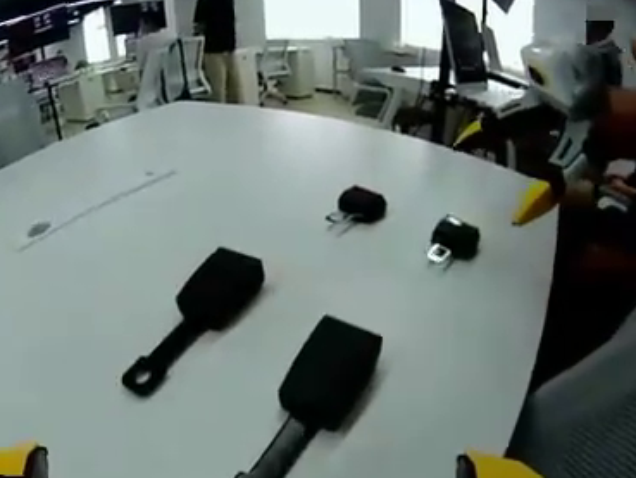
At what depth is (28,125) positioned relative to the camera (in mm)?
823

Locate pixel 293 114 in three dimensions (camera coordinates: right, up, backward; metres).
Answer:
(-0.049, 0.301, -0.850)

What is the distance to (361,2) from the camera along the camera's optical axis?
3.959 meters

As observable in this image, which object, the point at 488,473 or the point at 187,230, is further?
the point at 187,230

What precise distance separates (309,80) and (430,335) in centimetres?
452.6

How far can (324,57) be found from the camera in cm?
432.1

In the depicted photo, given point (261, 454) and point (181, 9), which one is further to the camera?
point (181, 9)

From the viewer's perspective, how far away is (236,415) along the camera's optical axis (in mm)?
221

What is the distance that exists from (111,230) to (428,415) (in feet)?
1.324

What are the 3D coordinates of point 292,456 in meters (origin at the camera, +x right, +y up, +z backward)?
(-0.011, -0.133, -0.197)

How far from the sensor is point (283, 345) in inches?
10.85

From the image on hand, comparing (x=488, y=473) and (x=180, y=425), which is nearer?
(x=488, y=473)

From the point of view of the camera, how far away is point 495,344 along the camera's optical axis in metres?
0.287

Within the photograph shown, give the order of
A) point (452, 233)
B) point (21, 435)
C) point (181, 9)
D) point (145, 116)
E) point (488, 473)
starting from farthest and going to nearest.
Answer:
1. point (181, 9)
2. point (145, 116)
3. point (452, 233)
4. point (21, 435)
5. point (488, 473)

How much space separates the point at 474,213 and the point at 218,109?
2.336 feet

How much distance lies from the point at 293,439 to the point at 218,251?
182 mm

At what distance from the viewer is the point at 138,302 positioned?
0.304 metres

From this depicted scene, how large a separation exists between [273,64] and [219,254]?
4267 millimetres

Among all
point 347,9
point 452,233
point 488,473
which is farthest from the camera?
point 347,9

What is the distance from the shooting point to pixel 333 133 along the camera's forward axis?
28.69 inches

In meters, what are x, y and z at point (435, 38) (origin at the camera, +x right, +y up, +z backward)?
(1.504, 2.400, -3.790)

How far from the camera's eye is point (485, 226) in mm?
452

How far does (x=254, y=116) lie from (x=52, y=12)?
3.268 m
